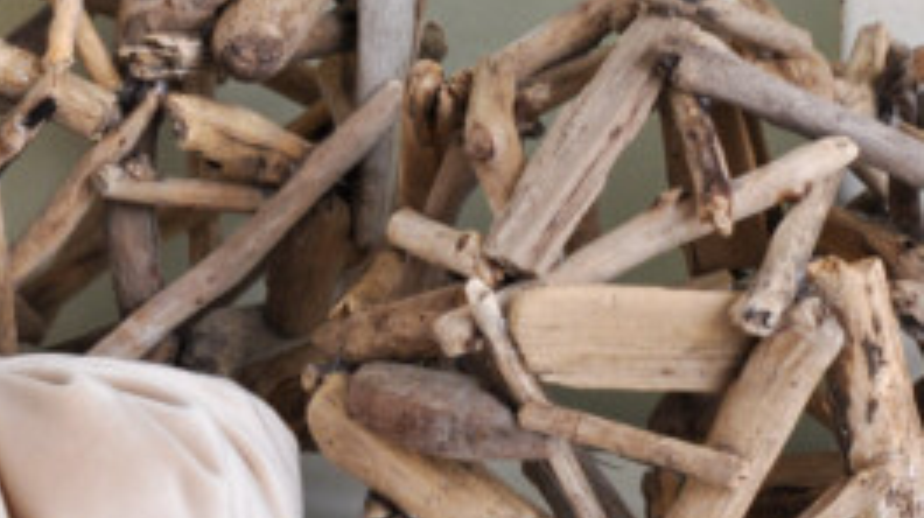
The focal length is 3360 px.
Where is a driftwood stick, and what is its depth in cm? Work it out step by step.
Pixel: (670, 229)
Opposite edges: (439, 337), (852, 145)
Span in the image = √((852 − 439)² + (337 − 145)²) = 455 px
Physical span ≈ 10.0 cm
Depth = focal length × physical span ÷ span in the image = 3360 × 10.0 ÷ 455 = 73.8 cm
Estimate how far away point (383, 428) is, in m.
0.740
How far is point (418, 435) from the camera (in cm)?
73.3
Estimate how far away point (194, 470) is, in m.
0.709
